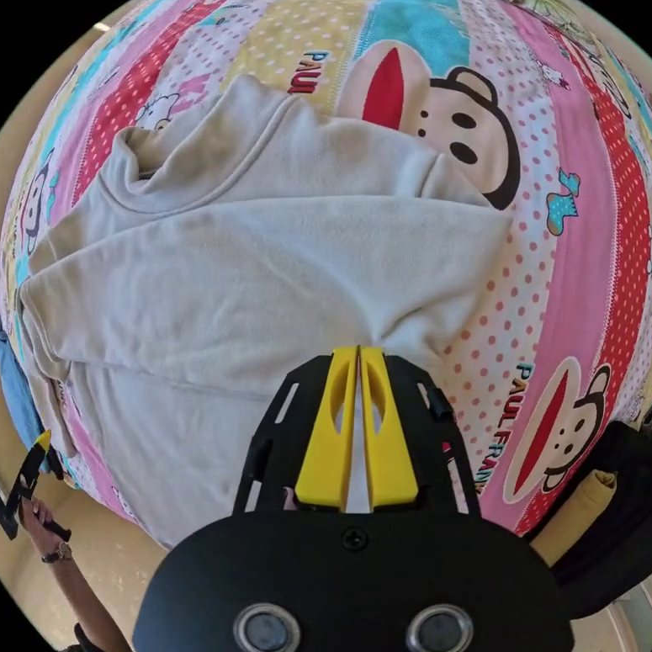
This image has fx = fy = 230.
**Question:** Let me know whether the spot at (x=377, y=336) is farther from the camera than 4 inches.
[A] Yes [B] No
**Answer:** [A]

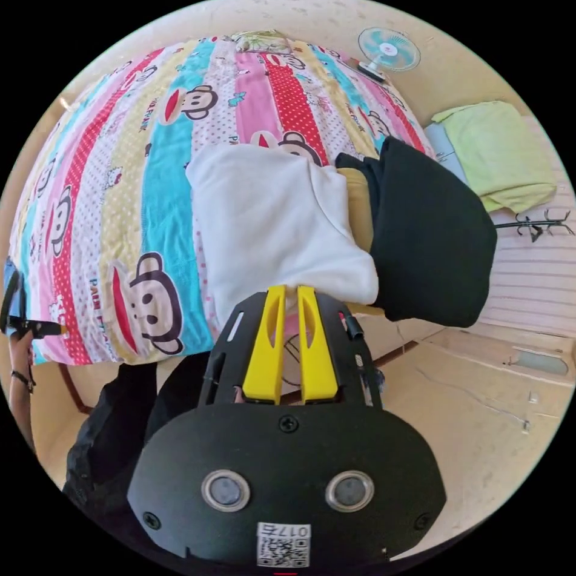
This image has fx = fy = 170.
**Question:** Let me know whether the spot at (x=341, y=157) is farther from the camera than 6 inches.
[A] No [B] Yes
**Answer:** [B]

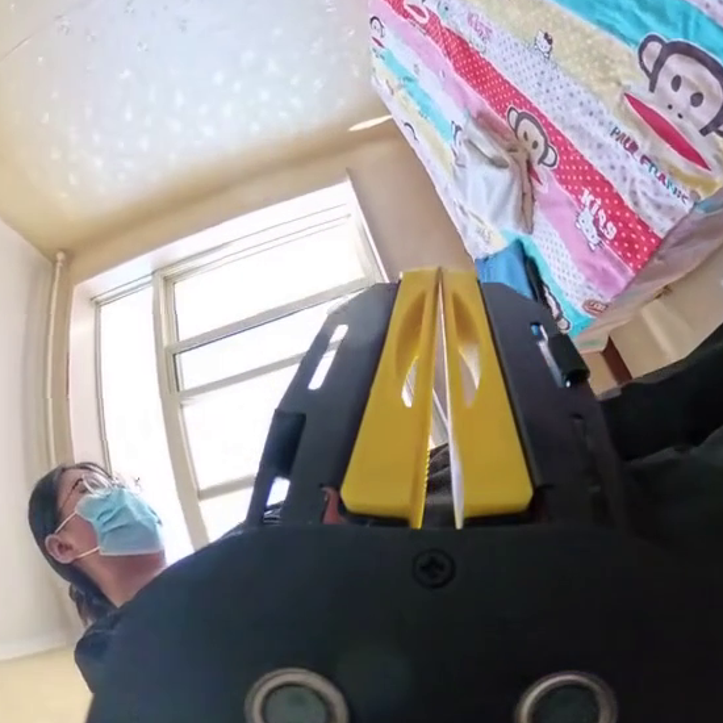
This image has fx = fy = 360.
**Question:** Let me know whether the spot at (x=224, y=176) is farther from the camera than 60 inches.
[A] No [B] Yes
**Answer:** [B]

